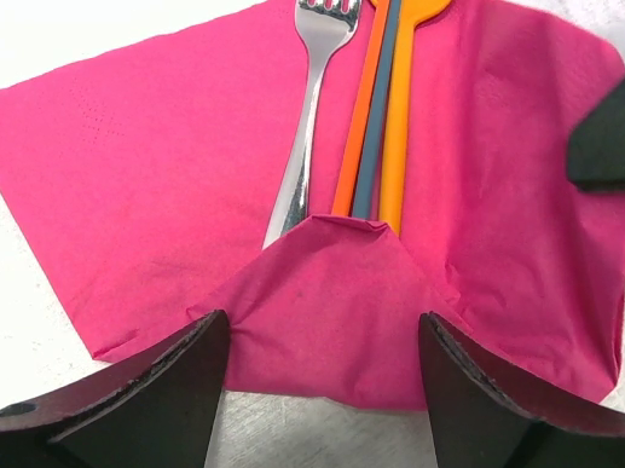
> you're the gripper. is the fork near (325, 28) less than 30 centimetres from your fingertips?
yes
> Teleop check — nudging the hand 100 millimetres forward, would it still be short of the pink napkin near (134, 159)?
no
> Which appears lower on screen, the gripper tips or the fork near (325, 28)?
the gripper tips
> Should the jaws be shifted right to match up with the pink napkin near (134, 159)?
no
